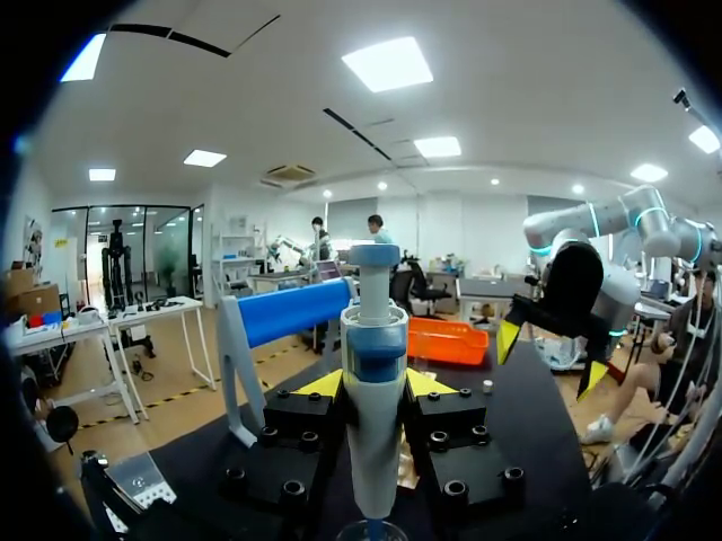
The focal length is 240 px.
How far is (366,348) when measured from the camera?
0.270 ft

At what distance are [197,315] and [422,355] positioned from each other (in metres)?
1.624

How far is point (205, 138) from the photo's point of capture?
2098 mm

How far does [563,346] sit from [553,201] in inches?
155.75

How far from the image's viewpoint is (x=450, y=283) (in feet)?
12.760

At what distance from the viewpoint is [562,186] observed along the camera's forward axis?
3.332 metres

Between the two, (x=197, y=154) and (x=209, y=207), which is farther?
(x=209, y=207)

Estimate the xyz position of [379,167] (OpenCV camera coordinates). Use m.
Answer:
(0.119, -2.077, 3.981)

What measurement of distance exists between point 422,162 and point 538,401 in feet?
13.239

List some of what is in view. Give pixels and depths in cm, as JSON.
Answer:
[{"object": "pipette", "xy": [372, 407], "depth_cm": 9.0}]

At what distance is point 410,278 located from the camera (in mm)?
2195

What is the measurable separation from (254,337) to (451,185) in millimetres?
5019

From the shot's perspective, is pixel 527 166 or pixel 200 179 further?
pixel 200 179

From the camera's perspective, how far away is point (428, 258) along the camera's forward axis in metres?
5.391

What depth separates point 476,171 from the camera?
11.668ft

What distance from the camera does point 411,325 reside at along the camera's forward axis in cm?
85.1

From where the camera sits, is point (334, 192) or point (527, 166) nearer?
point (527, 166)

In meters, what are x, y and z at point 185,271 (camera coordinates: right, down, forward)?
(-4.528, -0.273, 4.495)
